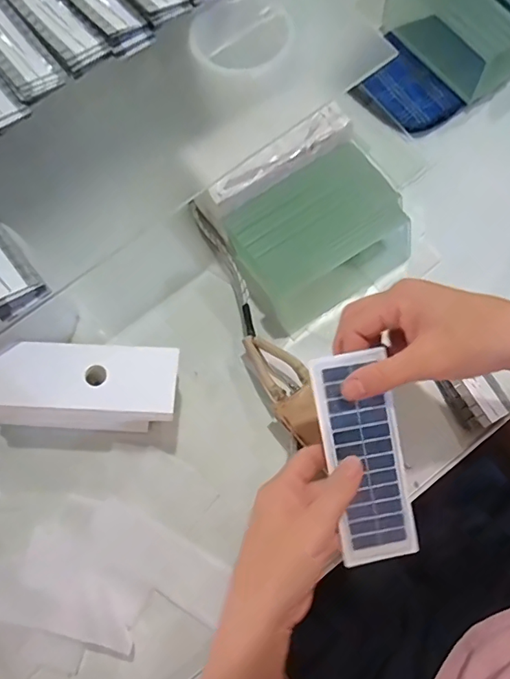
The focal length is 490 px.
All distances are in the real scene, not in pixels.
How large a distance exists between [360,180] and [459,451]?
0.25m

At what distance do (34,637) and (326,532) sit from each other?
0.26 metres

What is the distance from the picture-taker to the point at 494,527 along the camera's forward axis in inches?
18.23

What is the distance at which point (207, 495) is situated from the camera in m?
0.40

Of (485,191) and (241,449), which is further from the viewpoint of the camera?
(485,191)

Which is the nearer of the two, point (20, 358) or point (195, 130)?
point (20, 358)

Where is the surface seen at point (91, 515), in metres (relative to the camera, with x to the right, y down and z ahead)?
(-0.135, 0.149, 0.400)

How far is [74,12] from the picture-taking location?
0.49 m

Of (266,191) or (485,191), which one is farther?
(485,191)

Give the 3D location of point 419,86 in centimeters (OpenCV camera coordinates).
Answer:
(17.2, -25.0, 54.0)

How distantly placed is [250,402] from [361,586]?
236mm

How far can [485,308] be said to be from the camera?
301 mm

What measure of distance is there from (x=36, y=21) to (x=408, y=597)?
0.63m

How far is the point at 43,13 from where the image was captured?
1.608 ft

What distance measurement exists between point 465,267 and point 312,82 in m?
0.21

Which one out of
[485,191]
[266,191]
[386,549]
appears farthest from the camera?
[485,191]

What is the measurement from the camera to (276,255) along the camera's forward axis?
447 mm

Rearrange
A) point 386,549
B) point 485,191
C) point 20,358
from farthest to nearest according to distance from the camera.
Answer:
point 485,191 → point 20,358 → point 386,549

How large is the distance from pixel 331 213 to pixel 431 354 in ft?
0.65

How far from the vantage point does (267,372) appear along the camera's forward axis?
42.3 centimetres

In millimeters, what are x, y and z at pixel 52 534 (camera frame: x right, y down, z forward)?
(-166, 163, 395)

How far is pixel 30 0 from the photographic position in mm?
497

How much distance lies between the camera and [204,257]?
1.630ft
